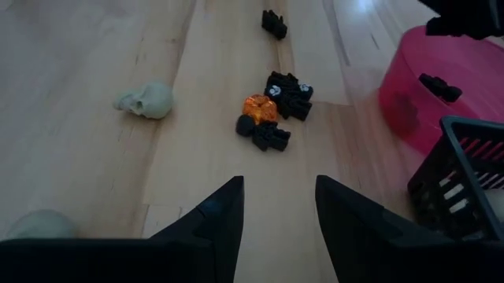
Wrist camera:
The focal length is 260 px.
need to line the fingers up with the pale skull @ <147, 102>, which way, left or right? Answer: left
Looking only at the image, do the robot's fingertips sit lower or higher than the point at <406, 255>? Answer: higher
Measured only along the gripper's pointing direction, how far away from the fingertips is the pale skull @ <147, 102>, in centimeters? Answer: 5.3 cm
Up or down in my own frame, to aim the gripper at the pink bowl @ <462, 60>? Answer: up
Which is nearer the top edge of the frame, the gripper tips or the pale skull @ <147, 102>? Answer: the pale skull @ <147, 102>
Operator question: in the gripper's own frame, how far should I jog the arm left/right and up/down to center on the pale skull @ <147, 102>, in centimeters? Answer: 7.4 cm to the left and 2.5 cm up
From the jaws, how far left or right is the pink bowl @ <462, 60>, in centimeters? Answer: 16.8 cm to the right
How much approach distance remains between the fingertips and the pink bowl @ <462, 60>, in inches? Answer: 5.2 in
